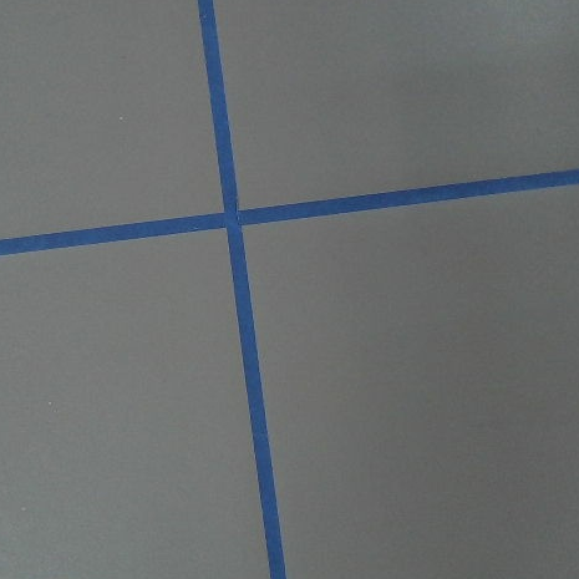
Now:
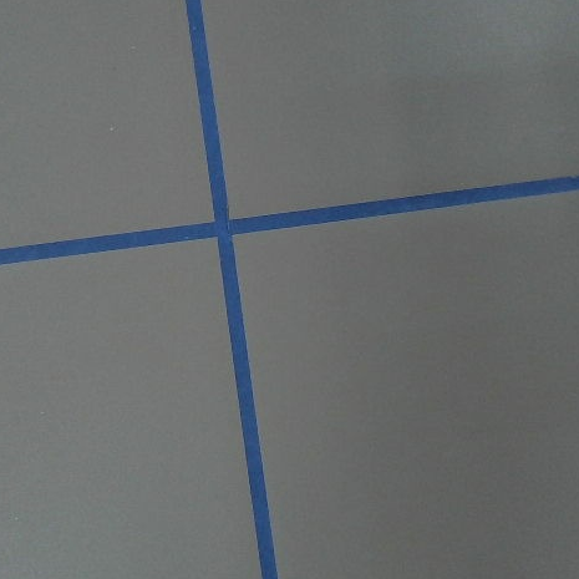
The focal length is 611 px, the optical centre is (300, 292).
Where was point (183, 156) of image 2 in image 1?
[193, 146]
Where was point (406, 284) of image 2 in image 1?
[417, 276]
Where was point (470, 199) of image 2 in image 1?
[481, 191]
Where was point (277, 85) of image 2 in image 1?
[287, 75]
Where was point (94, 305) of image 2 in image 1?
[102, 296]
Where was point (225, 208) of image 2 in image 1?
[235, 199]
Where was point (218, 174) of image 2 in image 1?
[228, 165]
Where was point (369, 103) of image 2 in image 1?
[380, 94]
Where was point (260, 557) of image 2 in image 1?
[268, 549]
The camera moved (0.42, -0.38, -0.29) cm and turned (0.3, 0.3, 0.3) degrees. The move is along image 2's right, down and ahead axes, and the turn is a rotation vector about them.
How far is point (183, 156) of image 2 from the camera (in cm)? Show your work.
Match in image 1: (193, 146)
Lens distortion: small
Corrected for the turn = (193, 146) rotated by (-0.3, -0.3, -0.3) degrees = (189, 150)
Parallax in x = 189 − 183 = 6 px, too small to triangulate
Depth ≈ 42.1 cm
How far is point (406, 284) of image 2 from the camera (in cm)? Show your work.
Match in image 1: (417, 276)
Lens distortion: small
Corrected for the turn = (417, 276) rotated by (-0.3, -0.3, -0.3) degrees = (414, 279)
Parallax in x = 414 − 406 = 8 px, too small to triangulate
Depth ≈ 42.4 cm
